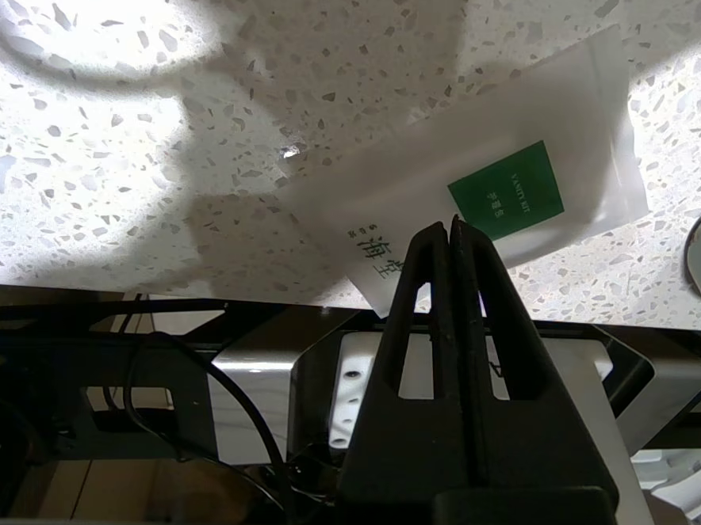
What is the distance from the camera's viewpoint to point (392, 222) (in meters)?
0.15

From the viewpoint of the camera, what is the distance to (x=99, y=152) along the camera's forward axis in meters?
0.14

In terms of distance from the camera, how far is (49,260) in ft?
0.57

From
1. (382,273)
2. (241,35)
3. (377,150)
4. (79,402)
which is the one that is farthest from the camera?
(79,402)

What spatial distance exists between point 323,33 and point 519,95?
5.0cm

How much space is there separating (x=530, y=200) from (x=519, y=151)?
1.8cm

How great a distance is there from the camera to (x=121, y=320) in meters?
0.33

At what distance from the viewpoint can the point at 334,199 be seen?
152mm

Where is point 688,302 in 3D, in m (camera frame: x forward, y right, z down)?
(0.194, 0.135, 0.016)

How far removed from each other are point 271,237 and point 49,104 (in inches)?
2.59

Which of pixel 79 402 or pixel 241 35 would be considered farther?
pixel 79 402

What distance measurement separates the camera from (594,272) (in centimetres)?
18.0

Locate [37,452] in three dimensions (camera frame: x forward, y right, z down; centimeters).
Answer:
(36.9, -20.7, 12.7)

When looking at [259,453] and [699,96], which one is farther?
[259,453]

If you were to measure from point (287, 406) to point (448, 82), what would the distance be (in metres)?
0.28

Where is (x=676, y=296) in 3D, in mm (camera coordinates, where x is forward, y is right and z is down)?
(190, 128, 13)

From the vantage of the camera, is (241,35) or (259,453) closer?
(241,35)

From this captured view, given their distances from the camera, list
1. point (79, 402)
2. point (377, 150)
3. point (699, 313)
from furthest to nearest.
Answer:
point (79, 402) > point (699, 313) > point (377, 150)

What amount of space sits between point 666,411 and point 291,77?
405mm

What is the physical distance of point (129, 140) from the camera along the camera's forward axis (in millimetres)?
142

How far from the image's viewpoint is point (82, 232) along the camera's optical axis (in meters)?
0.16

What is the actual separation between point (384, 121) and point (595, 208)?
0.07 meters

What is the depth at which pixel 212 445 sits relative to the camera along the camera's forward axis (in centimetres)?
39.3
